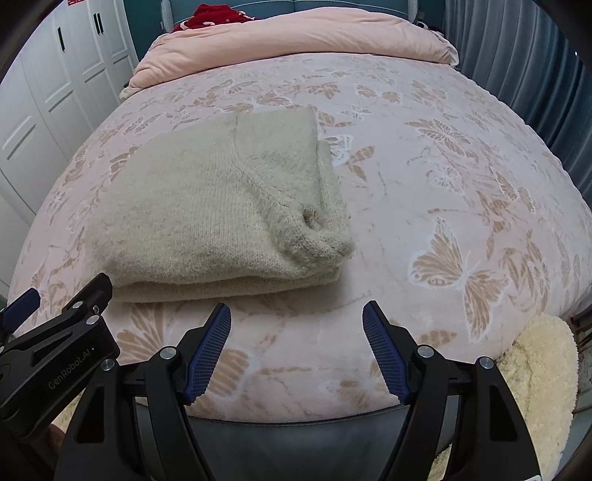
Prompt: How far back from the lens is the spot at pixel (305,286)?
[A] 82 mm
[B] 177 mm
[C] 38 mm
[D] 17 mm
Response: [B]

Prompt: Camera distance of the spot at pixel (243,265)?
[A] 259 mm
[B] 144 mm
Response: [B]

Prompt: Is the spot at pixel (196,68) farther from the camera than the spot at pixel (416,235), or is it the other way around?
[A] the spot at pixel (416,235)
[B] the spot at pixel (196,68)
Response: [B]

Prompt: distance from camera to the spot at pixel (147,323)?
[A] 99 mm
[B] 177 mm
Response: [B]

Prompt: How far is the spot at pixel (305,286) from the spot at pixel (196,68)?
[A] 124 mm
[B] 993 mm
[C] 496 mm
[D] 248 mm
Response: [B]

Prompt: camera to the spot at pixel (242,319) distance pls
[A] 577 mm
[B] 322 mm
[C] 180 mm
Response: [C]

